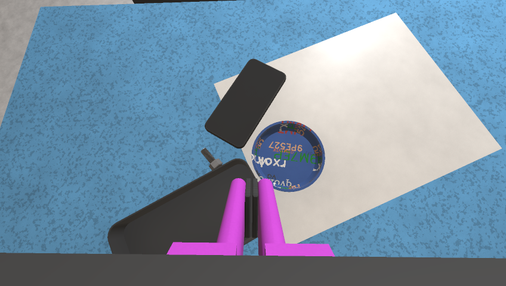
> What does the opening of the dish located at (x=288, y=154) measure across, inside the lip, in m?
0.092
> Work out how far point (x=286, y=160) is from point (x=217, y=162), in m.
0.098
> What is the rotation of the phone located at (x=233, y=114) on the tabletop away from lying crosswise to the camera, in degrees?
59
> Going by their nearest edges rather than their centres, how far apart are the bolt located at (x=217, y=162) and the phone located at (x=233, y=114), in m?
0.023
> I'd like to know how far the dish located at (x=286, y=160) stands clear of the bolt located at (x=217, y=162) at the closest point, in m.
0.044
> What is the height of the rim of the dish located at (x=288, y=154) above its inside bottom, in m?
0.017
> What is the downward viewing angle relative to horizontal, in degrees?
74
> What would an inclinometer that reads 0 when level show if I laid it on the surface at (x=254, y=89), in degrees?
0
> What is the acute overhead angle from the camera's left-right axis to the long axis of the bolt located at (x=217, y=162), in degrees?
49
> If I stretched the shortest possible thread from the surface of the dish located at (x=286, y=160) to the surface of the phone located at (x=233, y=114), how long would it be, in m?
0.014
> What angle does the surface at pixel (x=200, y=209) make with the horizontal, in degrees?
0
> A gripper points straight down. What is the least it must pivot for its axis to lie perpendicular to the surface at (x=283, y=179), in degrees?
0
